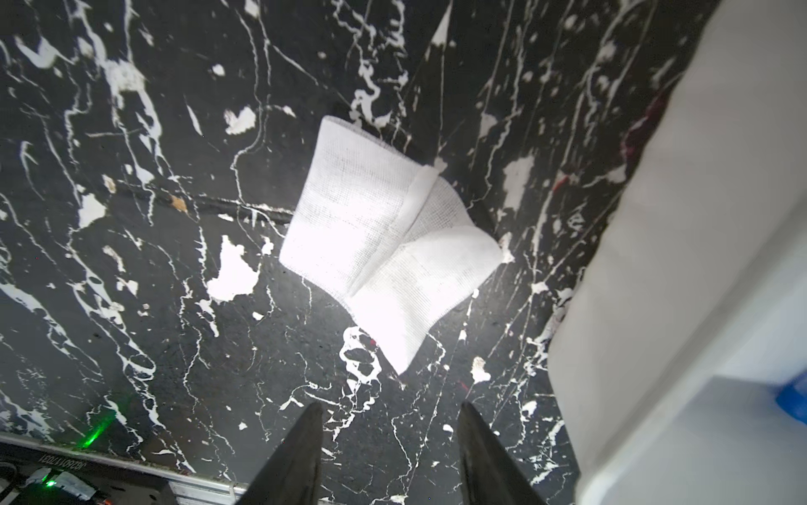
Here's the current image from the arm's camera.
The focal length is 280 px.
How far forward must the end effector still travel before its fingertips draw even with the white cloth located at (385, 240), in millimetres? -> 56 millimetres
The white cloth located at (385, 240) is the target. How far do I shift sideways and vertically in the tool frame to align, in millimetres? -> 4 millimetres to the left, 36 millimetres up
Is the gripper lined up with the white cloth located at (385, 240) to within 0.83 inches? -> Nope
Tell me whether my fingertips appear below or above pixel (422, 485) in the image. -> Above
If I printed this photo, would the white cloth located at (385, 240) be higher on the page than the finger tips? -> Yep
